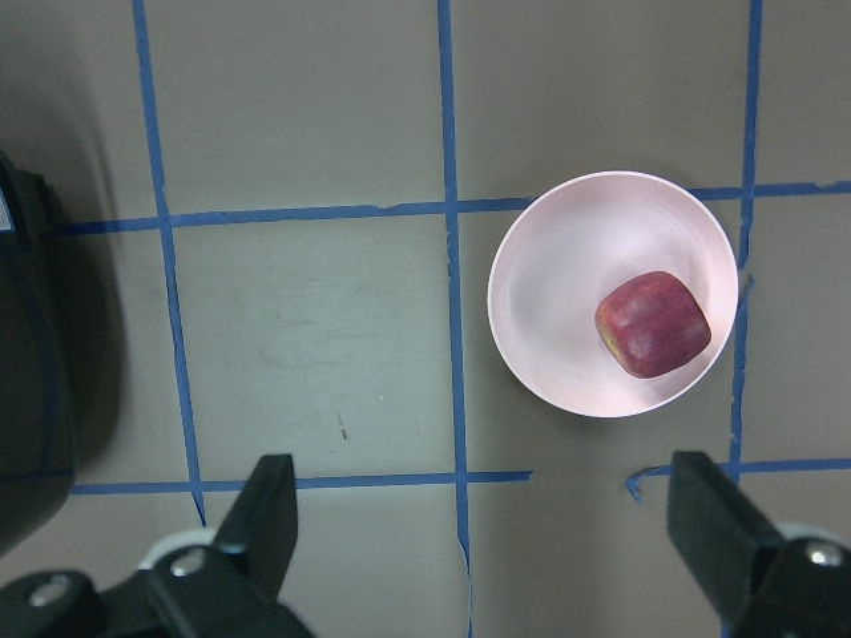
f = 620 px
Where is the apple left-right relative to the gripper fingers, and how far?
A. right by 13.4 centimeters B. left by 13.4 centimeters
A
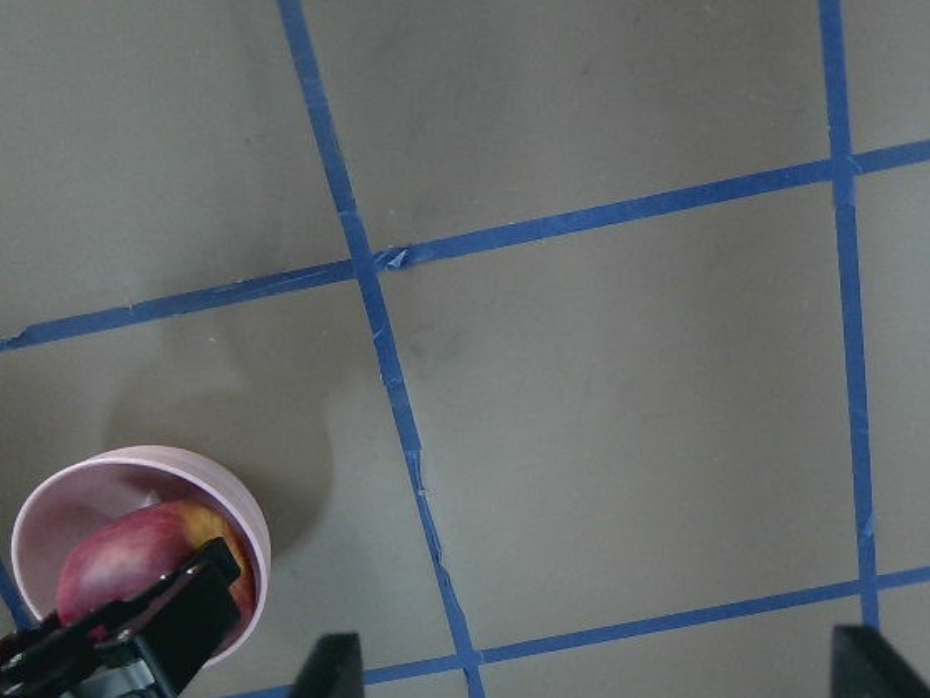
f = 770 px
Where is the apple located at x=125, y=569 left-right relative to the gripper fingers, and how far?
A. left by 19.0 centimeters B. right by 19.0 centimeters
A
